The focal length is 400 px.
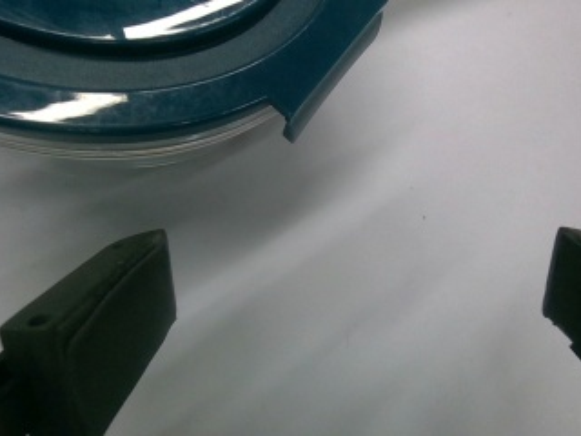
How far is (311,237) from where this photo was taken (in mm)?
146

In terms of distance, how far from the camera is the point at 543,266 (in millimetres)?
154

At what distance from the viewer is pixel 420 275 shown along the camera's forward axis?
0.478ft

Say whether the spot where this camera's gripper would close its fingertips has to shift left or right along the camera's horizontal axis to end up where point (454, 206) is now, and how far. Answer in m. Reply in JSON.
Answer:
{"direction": "right", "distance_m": 0.050}

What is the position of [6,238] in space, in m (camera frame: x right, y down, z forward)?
(-0.090, 0.007, 0.132)

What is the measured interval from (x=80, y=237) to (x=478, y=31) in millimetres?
212

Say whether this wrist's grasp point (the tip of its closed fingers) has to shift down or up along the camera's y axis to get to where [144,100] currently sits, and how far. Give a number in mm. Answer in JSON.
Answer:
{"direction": "up", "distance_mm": 32}

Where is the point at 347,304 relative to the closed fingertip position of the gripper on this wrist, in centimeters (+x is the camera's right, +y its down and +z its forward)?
(0.2, 2.3, 2.6)

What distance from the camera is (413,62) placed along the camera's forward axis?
0.188 m

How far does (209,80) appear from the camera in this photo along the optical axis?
8.9 cm

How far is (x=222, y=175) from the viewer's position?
0.152 meters

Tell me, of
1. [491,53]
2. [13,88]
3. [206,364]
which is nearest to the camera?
[13,88]

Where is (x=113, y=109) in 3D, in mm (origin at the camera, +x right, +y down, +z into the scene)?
(-36, -22, 82)

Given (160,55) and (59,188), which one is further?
(59,188)

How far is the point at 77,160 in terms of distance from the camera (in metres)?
0.145

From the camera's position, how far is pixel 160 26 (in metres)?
0.092

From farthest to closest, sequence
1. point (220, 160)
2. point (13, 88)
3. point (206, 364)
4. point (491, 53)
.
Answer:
point (491, 53) → point (220, 160) → point (206, 364) → point (13, 88)

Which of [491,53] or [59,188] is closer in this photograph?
[59,188]

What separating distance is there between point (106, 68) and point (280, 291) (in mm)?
84

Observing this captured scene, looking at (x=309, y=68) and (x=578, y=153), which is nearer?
(x=309, y=68)

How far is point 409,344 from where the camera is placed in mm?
135

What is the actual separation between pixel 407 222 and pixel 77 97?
0.385 ft

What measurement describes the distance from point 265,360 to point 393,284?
53 millimetres

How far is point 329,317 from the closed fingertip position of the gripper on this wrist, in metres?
0.036

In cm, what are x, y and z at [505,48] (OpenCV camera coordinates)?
(11.5, -9.1, 20.2)

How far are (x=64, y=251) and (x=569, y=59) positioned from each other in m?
0.258

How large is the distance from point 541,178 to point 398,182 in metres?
0.071
